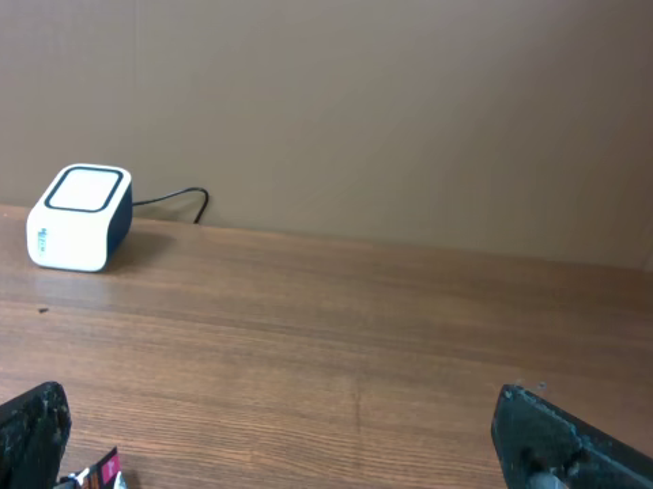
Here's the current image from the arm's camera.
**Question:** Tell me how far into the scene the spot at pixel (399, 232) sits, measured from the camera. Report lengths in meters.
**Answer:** 0.649

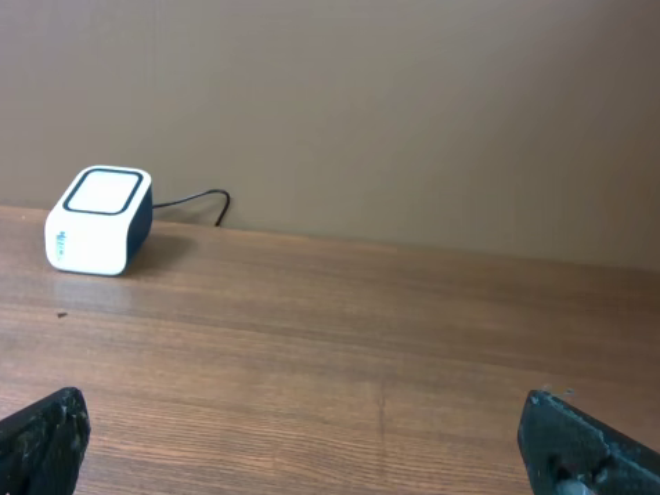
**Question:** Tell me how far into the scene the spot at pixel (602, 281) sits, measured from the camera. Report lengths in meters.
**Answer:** 0.618

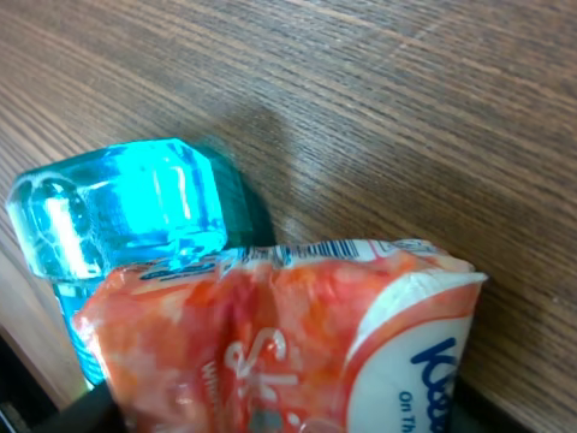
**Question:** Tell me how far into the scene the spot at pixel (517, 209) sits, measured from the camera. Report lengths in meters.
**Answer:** 0.074

